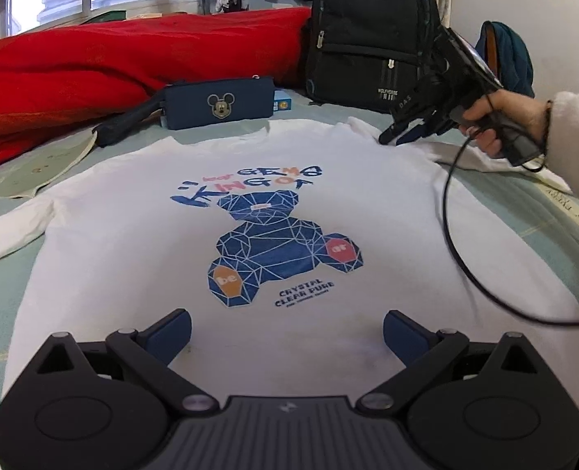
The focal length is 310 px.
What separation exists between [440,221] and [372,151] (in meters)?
0.140

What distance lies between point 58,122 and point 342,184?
23.81 inches

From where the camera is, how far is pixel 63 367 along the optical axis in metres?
0.070

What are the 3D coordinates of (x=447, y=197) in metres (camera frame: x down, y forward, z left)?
(-0.038, 0.277, -0.158)

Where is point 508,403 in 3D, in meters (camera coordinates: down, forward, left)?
(0.038, 0.048, -0.050)

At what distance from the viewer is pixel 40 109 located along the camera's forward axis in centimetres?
42.8

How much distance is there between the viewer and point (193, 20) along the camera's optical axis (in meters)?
0.601

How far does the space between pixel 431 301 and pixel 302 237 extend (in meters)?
0.100

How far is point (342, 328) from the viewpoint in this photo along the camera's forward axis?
0.159m

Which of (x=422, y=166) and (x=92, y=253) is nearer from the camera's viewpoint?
(x=92, y=253)

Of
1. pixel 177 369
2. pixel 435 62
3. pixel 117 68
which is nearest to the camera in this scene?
pixel 177 369

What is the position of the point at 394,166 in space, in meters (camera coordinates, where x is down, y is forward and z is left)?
(-0.076, 0.319, -0.116)

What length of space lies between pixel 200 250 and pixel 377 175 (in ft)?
0.634

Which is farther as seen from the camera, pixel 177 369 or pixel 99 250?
pixel 99 250

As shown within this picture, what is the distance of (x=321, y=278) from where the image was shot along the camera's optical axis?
0.188 m

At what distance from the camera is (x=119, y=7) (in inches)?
60.28

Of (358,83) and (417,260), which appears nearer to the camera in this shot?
(417,260)

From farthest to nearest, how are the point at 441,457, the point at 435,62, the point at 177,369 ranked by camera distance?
1. the point at 435,62
2. the point at 177,369
3. the point at 441,457

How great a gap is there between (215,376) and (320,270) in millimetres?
94

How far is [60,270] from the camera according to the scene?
0.181 meters

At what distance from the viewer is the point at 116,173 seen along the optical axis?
1.026 feet

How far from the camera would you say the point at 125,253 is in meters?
0.202

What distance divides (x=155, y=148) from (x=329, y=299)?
0.317 metres
